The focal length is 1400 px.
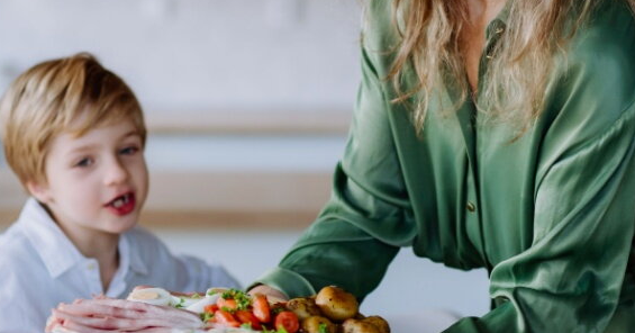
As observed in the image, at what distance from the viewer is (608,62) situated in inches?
63.5

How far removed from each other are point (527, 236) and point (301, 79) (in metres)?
3.80

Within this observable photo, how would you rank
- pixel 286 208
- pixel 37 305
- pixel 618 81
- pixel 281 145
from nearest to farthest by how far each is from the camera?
1. pixel 618 81
2. pixel 37 305
3. pixel 286 208
4. pixel 281 145

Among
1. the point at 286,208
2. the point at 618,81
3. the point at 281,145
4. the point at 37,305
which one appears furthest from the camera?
the point at 281,145

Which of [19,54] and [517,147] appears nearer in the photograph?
[517,147]

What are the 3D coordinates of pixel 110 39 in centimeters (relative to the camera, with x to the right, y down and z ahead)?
(-83, -51, 557)

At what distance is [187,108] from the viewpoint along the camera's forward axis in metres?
5.50

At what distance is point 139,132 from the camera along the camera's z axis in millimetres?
2240

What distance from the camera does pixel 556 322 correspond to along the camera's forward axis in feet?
5.36

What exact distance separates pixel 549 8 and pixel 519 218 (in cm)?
27

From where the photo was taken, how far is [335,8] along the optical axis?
214 inches

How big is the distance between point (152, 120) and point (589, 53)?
11.7ft

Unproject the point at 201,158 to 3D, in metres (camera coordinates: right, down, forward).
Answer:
(-0.41, -0.03, 5.00)

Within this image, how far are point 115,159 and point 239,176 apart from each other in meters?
0.78

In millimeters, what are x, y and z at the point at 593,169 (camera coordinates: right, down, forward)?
(317, 3, 1608)

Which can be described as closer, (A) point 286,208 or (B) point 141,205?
(B) point 141,205

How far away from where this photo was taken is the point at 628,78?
1612mm

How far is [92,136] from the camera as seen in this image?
218 cm

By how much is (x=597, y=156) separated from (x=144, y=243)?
957mm

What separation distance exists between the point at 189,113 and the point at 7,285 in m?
3.24

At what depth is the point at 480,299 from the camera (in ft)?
9.10

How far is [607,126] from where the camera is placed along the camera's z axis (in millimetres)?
1601
